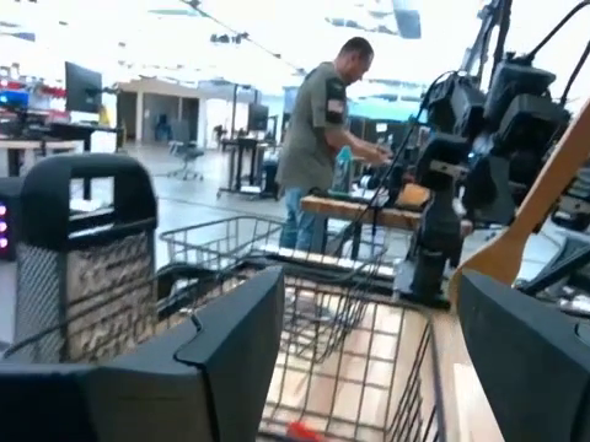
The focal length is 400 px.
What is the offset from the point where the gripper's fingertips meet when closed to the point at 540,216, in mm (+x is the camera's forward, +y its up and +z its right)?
(209, 24, 186)

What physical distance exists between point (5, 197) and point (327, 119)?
7.831 feet

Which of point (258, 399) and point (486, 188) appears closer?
point (258, 399)

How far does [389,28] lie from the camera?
5.05m

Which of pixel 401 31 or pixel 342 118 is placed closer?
pixel 342 118

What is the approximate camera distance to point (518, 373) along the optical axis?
73 millimetres

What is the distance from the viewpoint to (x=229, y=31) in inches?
212.51

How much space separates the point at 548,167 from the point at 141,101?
5942mm

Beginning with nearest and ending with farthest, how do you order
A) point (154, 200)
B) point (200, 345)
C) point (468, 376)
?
1. point (200, 345)
2. point (154, 200)
3. point (468, 376)

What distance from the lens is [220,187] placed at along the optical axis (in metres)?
5.90

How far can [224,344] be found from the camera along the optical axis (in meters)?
0.07

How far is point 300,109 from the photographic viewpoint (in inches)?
90.07

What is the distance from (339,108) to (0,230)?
2.60m

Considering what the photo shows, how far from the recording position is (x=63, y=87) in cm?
372.7

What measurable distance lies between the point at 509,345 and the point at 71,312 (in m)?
0.36

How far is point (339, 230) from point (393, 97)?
3.44 metres

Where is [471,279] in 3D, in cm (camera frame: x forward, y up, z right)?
(9.4, -1.5, 4.4)

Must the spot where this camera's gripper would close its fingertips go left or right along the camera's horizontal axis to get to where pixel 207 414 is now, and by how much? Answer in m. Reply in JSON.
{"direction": "left", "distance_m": 0.035}

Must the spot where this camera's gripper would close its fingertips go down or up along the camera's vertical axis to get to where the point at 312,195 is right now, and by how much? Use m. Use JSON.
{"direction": "up", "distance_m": 0.155}

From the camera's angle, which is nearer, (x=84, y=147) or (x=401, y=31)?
(x=84, y=147)

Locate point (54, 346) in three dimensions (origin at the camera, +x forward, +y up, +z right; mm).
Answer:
(345, -104, -196)

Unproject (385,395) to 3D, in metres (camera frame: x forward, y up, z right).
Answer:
(0.484, -0.219, 0.113)

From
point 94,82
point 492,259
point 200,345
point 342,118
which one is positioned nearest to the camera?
point 200,345

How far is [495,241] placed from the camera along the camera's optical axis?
343mm

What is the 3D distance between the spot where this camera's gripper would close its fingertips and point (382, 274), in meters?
0.79

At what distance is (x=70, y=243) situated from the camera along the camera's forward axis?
34.3 cm

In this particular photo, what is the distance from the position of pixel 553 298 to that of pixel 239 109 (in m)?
5.39
